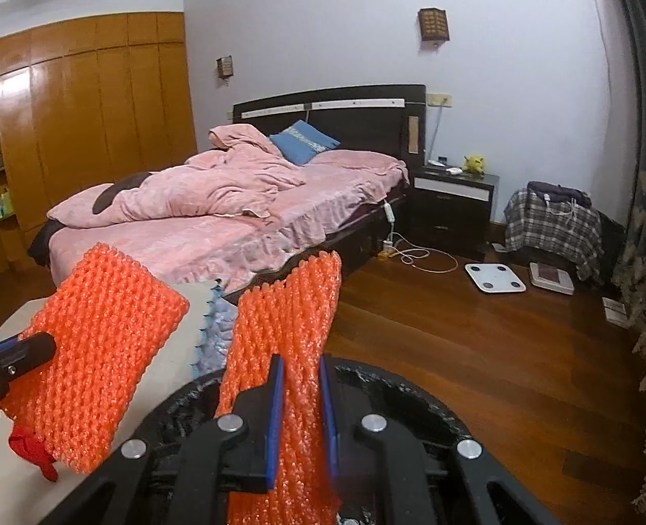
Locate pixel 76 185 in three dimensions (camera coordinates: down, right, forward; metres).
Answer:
(-0.854, -2.475, 2.377)

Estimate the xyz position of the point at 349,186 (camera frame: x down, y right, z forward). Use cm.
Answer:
(-37.9, 13.6, 152.8)

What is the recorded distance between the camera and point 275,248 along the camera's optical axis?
3.767ft

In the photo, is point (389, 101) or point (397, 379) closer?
point (397, 379)

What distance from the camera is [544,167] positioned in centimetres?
152.8

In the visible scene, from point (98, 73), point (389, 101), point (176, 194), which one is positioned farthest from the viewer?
point (98, 73)

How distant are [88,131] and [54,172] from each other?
547mm

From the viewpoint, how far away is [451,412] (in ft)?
0.881

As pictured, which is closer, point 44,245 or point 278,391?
point 278,391

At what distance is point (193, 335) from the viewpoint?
44.6 centimetres

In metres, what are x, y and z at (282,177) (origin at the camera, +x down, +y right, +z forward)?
(-0.401, -0.185, 1.424)

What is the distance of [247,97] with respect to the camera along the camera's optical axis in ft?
8.971

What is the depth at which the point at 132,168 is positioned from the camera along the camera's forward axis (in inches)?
113.09

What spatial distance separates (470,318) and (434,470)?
1.335 m

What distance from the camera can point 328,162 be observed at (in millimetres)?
2011

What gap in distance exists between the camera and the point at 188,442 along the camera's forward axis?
60mm

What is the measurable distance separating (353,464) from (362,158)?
2064mm

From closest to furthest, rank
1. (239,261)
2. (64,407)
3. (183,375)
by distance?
1. (64,407)
2. (183,375)
3. (239,261)

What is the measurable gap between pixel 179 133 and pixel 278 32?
5.717ft

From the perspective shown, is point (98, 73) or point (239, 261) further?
point (98, 73)

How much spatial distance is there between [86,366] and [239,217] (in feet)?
3.337

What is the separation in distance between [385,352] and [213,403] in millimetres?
874

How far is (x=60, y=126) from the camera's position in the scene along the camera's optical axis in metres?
2.035
